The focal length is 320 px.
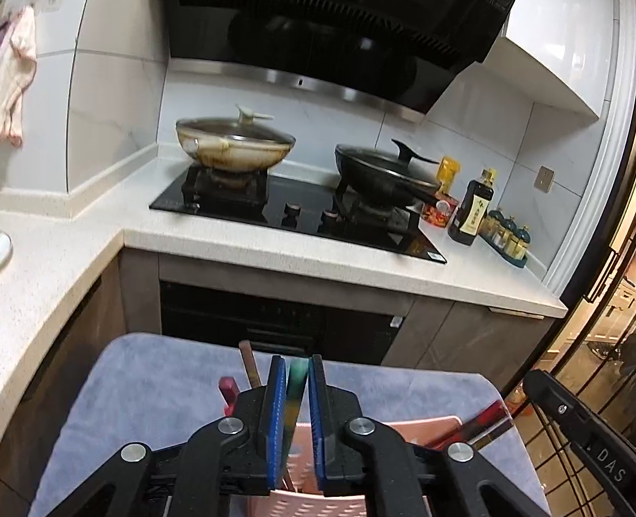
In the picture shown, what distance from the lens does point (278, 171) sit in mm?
1096

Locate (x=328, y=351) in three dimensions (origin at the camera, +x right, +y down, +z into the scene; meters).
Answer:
(0.028, 0.239, 0.795)

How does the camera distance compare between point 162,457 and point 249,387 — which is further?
point 249,387

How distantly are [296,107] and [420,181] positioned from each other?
0.53 m

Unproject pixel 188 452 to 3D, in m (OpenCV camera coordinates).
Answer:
(-0.031, 0.046, 0.061)

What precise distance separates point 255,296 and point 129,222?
1.037 feet

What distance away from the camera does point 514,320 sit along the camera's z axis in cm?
83.2

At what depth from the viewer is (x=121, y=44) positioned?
0.52 metres

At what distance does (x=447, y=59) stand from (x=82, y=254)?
41.30 inches

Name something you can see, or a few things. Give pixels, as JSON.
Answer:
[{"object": "green chopstick", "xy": [296, 401]}]

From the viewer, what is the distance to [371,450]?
0.07 metres

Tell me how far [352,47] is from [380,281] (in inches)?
27.60

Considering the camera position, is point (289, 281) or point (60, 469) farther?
point (289, 281)

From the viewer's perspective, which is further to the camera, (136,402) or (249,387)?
(249,387)

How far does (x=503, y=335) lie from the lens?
862mm

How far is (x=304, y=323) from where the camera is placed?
2.411 ft

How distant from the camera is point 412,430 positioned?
0.828 ft

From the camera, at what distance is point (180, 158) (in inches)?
41.00
